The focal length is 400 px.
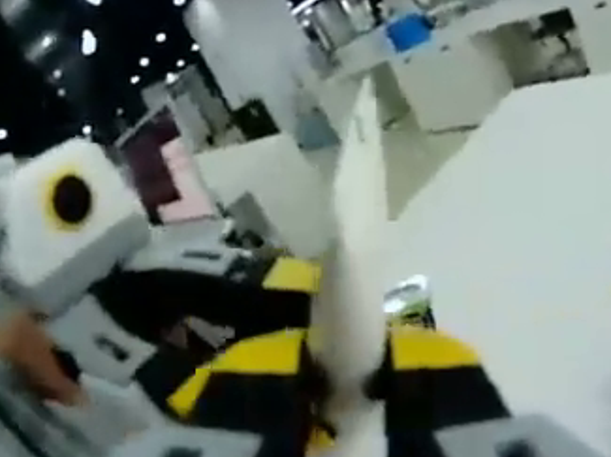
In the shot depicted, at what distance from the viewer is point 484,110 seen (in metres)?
2.511

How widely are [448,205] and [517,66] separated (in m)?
2.540

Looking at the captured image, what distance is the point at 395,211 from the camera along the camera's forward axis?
2.343 m

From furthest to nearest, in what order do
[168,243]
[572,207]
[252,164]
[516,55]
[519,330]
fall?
[516,55] → [252,164] → [572,207] → [519,330] → [168,243]

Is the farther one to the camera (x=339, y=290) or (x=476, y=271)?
(x=476, y=271)

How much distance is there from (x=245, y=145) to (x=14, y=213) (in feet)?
8.126

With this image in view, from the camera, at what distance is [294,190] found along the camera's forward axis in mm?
2219

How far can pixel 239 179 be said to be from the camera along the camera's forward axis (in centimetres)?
204.7

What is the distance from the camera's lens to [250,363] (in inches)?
3.62

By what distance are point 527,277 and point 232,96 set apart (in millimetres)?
4890

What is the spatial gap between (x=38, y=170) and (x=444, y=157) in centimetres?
270.8

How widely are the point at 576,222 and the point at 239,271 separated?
1.692ft

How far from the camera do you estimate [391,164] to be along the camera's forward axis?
2990 millimetres

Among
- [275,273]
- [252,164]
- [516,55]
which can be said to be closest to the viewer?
[275,273]

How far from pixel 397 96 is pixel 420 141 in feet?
2.913

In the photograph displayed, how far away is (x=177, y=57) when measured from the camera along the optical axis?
5043 mm

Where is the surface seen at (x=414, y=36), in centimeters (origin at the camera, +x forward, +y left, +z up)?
(271.5, -84.1, 148.1)

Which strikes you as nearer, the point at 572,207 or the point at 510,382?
the point at 510,382

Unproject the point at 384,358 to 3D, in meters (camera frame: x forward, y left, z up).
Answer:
(0.097, -0.019, -0.034)

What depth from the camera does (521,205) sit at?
0.585 meters

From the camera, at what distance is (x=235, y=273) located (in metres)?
0.166

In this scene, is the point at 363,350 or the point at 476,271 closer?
the point at 363,350

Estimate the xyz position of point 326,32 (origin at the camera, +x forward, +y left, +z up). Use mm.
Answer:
(4671, -238, 2534)
